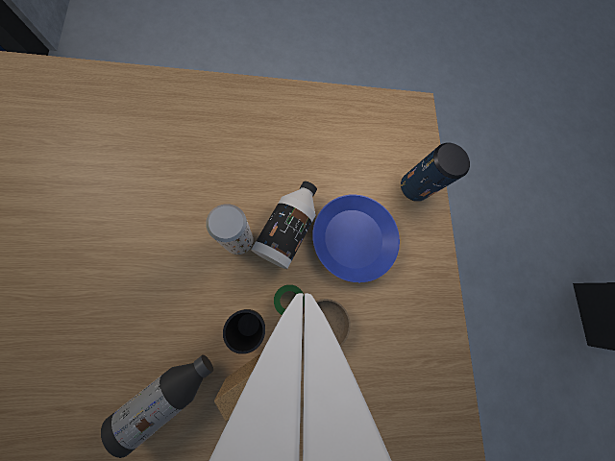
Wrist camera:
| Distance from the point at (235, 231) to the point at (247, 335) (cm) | 19.7 |
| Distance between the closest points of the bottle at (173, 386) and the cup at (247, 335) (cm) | 4.9 |
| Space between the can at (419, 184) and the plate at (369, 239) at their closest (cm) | 6.3 |
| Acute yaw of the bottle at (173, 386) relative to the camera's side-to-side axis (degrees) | 38 |
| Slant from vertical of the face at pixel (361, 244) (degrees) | 90 |
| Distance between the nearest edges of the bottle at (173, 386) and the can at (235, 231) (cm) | 16.4 |
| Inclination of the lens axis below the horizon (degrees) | 75 |
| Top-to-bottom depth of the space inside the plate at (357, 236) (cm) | 1.7 |
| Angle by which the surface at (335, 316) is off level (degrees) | 0 |
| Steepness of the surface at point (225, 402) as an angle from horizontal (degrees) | 0 |
